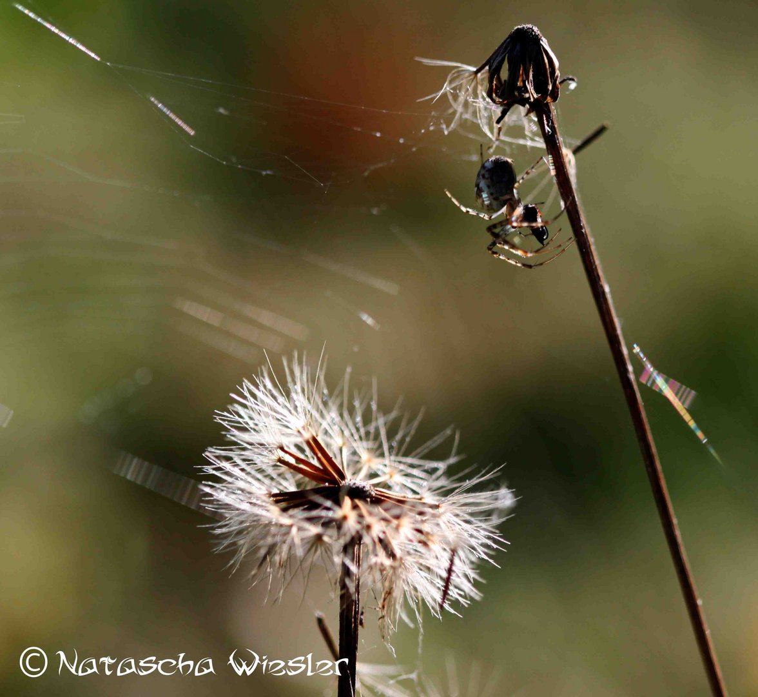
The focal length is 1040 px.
In camera coordinates, the dark seed head @ (523, 70) has a depth of 2.6 inches.
The distance from the camera to the white feathery seed @ (349, 495) comes out to 2.9 inches.
In camera coordinates, the spider @ (515, 210) has a depth of 3.0 inches.
